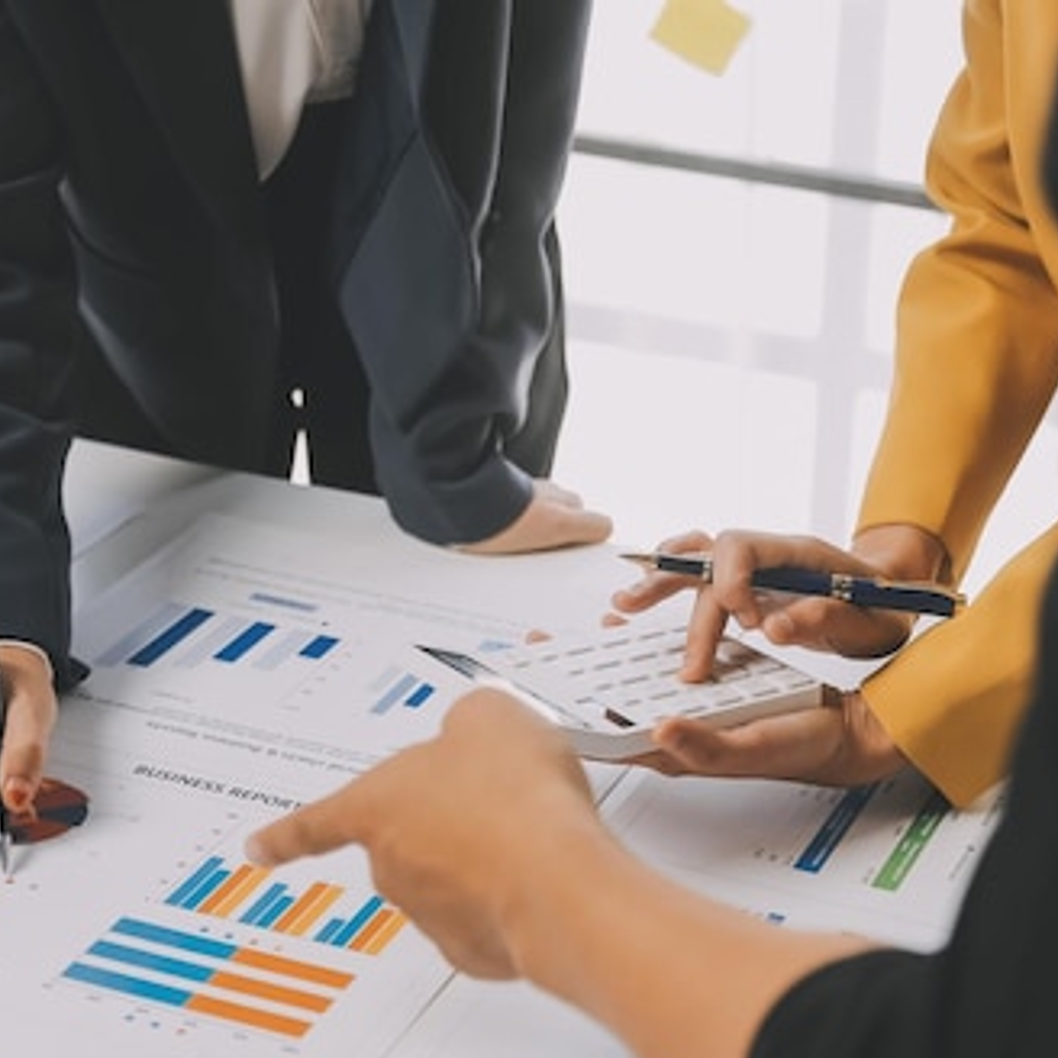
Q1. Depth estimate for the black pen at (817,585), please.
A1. 1.4 metres.

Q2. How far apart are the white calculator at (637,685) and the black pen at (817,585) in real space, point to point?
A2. 0.1 metres.

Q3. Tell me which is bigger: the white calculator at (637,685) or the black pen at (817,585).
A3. The white calculator.

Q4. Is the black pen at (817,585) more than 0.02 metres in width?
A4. No.

